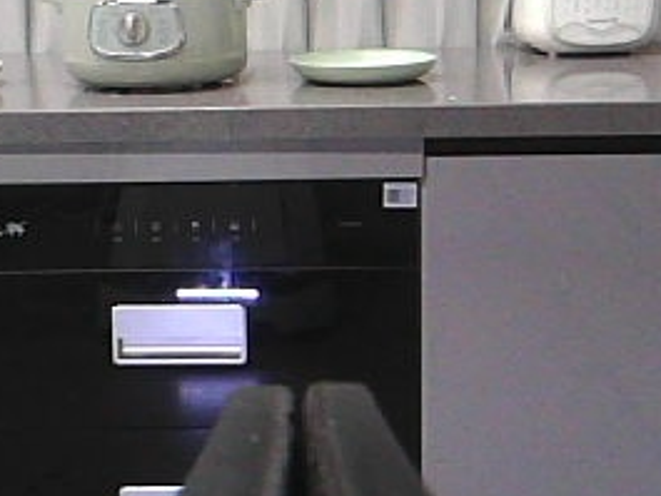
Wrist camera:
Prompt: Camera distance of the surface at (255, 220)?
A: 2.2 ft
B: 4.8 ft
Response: B

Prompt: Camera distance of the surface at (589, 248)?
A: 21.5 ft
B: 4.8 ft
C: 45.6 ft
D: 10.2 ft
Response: B

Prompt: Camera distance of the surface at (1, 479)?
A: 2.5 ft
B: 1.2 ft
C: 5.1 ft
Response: C

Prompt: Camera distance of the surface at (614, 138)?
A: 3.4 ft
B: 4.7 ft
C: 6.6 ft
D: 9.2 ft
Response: B

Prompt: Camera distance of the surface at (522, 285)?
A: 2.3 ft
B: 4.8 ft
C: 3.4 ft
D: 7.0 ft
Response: B

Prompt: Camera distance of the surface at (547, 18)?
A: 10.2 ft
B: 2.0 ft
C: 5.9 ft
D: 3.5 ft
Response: C

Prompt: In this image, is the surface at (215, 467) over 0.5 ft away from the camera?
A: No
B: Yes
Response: A

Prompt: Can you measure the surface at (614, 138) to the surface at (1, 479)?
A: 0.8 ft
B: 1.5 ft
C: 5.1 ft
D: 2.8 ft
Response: D

